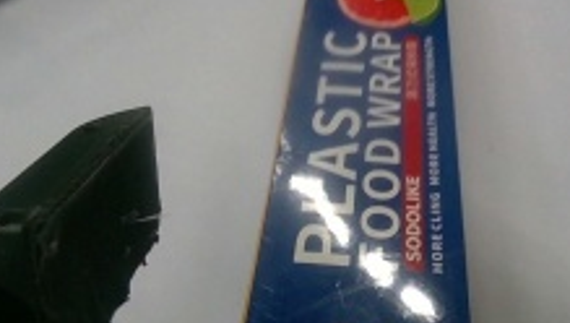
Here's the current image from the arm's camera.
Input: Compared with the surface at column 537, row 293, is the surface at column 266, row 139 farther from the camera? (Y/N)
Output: Y
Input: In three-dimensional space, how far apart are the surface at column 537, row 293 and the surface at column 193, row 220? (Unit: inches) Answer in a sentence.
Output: They're about 4.8 inches apart.
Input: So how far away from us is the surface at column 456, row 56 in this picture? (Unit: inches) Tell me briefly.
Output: Somewhere near 9.9 inches.
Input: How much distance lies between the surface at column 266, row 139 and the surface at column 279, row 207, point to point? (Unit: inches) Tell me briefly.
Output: Close to 3.3 inches.
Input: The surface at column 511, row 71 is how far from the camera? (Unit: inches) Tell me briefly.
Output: 9.6 inches.
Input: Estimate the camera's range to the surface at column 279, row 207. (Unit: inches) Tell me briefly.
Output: Close to 5.9 inches.
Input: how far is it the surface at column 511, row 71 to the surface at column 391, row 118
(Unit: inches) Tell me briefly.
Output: Best guess: 4.3 inches.
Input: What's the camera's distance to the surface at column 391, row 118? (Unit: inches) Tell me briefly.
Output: Around 6.4 inches.
